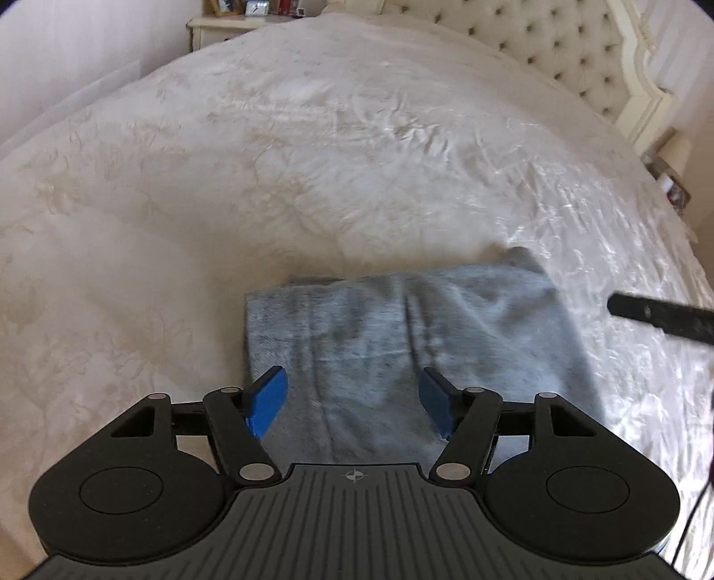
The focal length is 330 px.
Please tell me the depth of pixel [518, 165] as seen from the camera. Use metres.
0.50

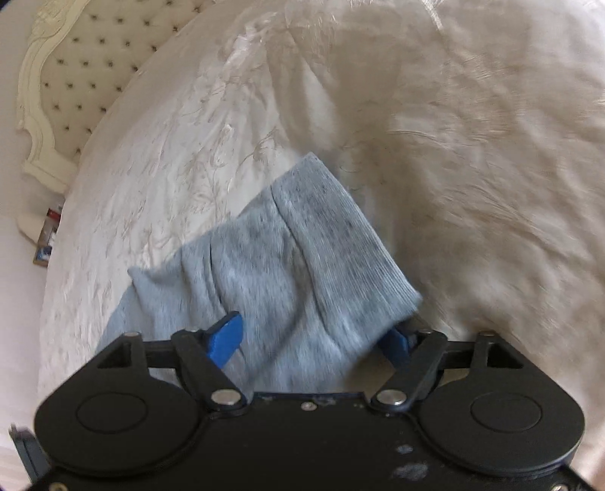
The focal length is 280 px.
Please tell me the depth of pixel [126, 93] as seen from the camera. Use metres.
0.91

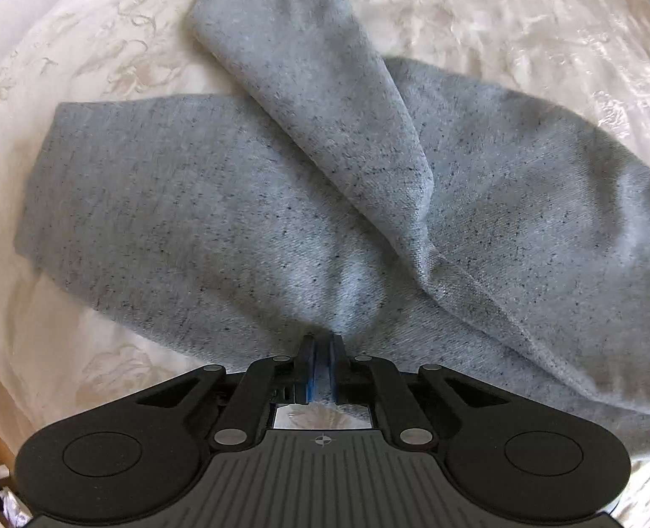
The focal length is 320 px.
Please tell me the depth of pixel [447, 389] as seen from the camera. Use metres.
0.08

